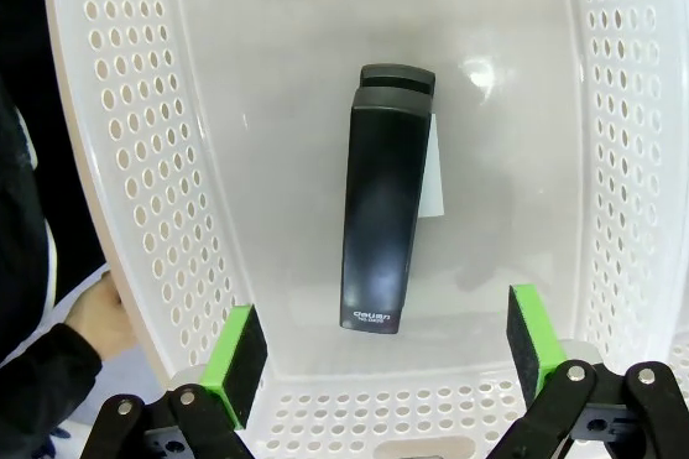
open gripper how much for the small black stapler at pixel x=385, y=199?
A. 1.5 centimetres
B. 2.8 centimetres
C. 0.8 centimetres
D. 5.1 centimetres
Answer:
B.
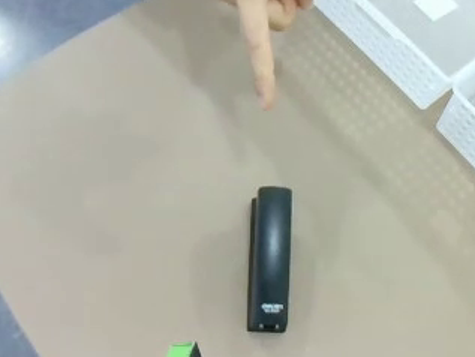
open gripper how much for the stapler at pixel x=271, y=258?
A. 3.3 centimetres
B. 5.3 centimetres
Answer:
A.
